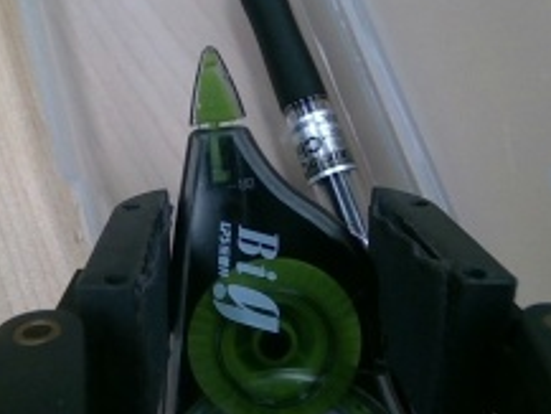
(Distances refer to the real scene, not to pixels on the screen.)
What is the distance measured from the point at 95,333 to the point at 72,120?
0.274 feet

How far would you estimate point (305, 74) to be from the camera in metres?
0.13

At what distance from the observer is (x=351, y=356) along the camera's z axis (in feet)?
0.29

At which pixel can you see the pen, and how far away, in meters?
[285, 52], 0.133 meters

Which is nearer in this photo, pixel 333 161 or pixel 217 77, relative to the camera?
pixel 217 77

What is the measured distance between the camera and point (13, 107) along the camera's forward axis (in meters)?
0.14

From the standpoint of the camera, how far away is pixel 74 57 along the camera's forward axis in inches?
5.56

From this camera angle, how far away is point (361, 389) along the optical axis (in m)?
0.09

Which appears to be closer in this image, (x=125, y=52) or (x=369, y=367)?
(x=369, y=367)

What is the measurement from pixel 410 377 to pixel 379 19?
102 millimetres

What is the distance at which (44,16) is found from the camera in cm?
14.3

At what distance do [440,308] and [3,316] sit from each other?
3.95 inches

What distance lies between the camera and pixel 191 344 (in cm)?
8.8

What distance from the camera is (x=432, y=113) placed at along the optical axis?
14.6 cm

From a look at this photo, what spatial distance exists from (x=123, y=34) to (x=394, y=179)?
0.08m

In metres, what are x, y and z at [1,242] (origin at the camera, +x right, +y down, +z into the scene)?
(-0.067, 0.009, 0.129)

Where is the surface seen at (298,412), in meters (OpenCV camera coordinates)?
(0.003, 0.032, 0.087)

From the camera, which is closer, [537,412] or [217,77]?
[537,412]
